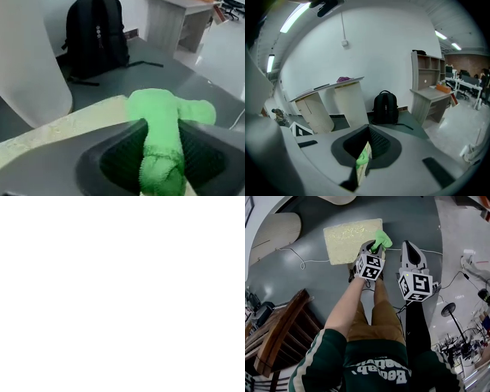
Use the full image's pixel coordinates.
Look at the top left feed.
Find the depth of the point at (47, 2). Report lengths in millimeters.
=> About 558 millimeters
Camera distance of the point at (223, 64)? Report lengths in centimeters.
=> About 129.8 centimeters
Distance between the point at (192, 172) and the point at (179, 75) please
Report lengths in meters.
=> About 0.841 meters
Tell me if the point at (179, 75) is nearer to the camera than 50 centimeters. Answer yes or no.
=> No
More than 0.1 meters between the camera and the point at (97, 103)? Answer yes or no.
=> Yes
